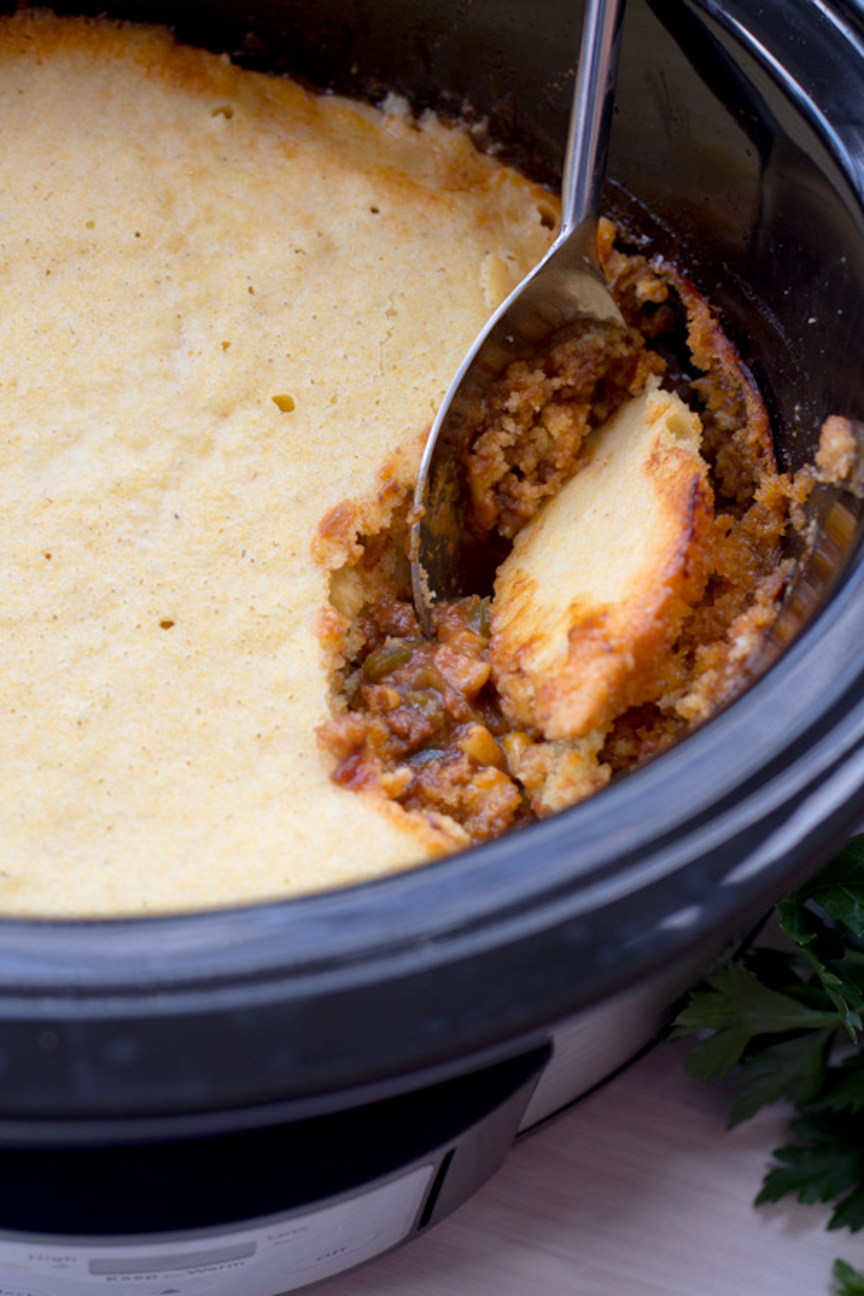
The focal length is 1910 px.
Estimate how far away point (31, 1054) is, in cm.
29.8
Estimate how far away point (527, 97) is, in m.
0.489
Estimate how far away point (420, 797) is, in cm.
39.1
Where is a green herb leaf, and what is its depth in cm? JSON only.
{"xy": [740, 1020], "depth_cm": 41.5}
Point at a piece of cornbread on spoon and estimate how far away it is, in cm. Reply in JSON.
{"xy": [605, 572], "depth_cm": 40.1}
